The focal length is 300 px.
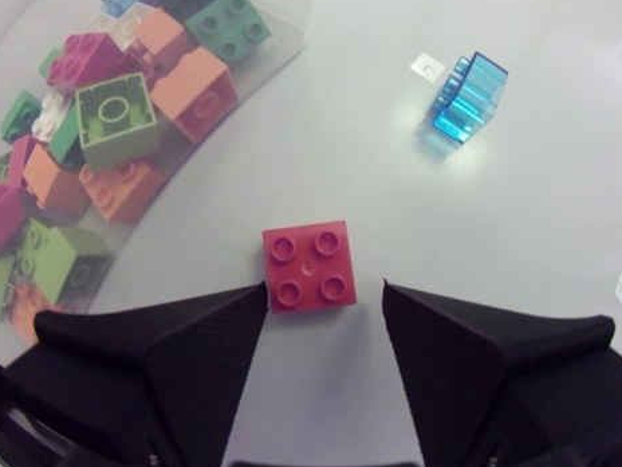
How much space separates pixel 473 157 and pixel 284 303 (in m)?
0.11

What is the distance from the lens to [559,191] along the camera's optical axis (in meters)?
0.13

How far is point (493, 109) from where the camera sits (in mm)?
103

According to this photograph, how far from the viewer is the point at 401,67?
0.14m

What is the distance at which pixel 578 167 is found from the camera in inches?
5.08

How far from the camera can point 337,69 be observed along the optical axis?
138 mm

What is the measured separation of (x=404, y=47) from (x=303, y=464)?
0.23m

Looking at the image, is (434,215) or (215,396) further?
(434,215)

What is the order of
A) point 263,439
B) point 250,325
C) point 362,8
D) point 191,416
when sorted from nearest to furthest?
point 191,416 < point 250,325 < point 263,439 < point 362,8

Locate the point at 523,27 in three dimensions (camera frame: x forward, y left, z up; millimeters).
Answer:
(140, -152, 145)

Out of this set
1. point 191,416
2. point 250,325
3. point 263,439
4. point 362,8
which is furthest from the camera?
point 362,8

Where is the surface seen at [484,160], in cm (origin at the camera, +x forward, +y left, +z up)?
(13.1, -8.7, 3.5)

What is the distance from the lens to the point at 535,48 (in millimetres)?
138

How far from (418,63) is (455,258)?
0.10 metres

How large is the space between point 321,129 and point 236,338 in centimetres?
9.8

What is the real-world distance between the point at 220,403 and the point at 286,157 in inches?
4.07

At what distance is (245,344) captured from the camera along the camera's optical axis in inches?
3.57

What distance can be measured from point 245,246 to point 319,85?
85mm

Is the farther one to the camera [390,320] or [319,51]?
[319,51]

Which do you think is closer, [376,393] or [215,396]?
[215,396]

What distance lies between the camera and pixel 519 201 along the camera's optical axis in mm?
129

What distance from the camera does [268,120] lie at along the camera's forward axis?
0.14m

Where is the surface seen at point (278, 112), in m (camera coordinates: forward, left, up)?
(0.137, 0.016, 0.058)
